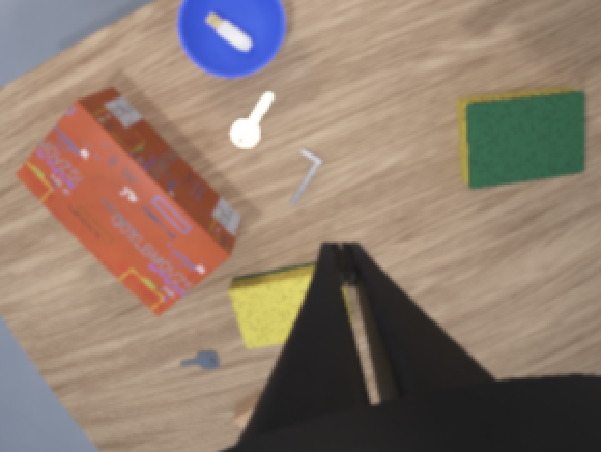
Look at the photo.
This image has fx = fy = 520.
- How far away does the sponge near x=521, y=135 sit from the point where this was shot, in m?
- It's 0.377 m away.
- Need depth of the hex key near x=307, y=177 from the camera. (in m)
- Depth: 0.417 m.
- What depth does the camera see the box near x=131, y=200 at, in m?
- It's about 0.351 m away.
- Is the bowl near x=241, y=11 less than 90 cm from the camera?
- Yes.
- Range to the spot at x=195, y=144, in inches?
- Maybe 16.2 in.
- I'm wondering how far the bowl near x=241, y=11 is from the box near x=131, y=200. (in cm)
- My estimate is 16.3 cm.
